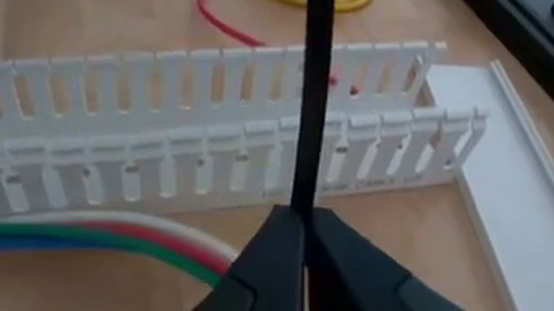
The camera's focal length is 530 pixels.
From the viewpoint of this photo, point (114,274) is 20.3 centimeters away.
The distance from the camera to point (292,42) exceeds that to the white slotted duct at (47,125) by 8.6 centimeters.
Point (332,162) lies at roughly 22.4 centimeters from the camera.
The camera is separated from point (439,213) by 24.9 centimeters.
